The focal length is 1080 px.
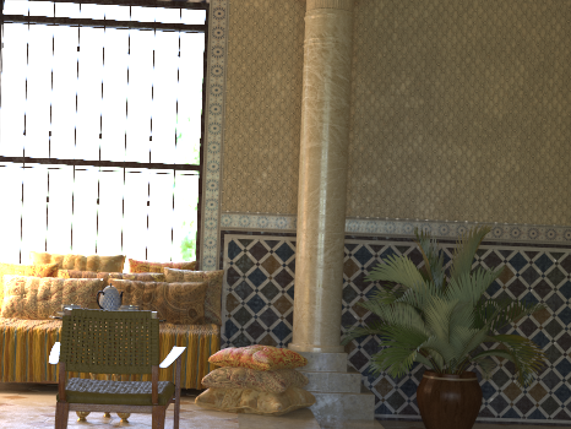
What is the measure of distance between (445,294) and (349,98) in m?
2.63

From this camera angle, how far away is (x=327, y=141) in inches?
501

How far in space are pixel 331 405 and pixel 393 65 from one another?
4382 millimetres

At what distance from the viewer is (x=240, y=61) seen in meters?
13.7

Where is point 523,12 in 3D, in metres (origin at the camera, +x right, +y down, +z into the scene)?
(3.01, -2.53, 13.86)

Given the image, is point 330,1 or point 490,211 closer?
point 330,1

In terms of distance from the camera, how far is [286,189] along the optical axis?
44.7 ft

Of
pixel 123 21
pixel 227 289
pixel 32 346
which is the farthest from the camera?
pixel 123 21

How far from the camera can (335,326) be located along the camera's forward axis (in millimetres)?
12715

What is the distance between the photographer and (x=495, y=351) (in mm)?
12364

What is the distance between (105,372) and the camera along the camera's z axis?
7036 millimetres

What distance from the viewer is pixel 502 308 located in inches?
489

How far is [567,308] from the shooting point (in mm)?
13729

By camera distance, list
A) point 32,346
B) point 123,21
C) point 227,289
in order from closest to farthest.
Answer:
point 32,346 → point 227,289 → point 123,21

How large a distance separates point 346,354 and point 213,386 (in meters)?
1.99

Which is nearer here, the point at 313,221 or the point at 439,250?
the point at 313,221

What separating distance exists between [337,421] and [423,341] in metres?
1.34

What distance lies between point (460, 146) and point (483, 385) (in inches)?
119

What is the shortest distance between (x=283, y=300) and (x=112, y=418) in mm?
3730

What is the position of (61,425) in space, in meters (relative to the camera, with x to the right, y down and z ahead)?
(-1.48, 1.40, 7.13)

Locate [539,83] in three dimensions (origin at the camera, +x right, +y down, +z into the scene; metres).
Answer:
(3.21, -1.64, 13.83)

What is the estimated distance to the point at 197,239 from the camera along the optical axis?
1448cm
